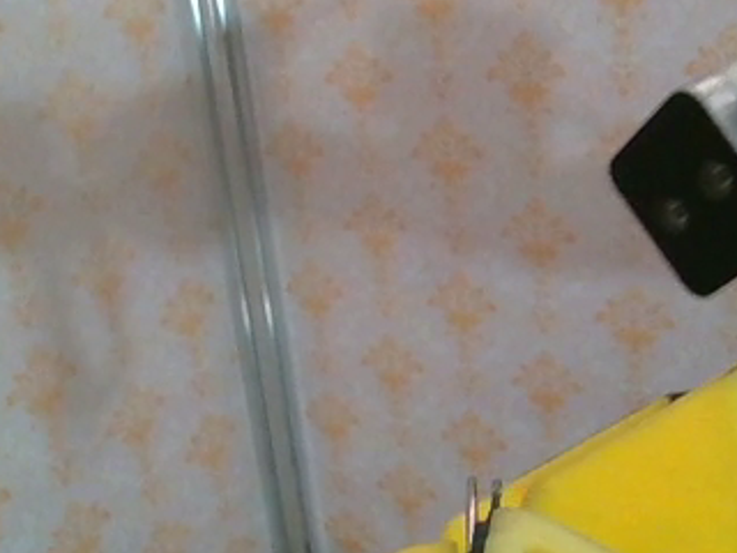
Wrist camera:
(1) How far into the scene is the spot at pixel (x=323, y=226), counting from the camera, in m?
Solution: 0.773 m
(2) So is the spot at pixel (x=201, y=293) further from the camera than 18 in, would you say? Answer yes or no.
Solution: Yes
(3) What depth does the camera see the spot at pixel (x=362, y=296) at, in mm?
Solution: 777 mm
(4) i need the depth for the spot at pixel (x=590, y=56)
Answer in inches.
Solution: 23.7 in
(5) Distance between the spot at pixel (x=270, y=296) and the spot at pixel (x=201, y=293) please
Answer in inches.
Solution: 2.4 in
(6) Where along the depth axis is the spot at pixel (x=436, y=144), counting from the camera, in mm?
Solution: 690 mm
